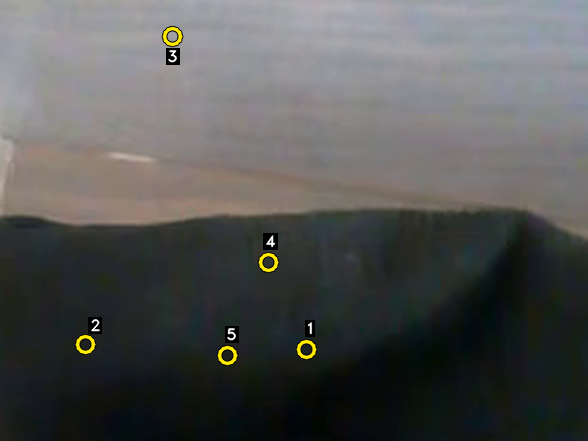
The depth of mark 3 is 0.155 m.
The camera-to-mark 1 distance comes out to 0.081 m.
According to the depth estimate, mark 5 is 0.080 m from the camera.
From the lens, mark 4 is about 0.085 m away.
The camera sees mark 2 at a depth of 0.080 m.
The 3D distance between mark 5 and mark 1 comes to 0.007 m.
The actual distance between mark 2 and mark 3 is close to 0.086 m.
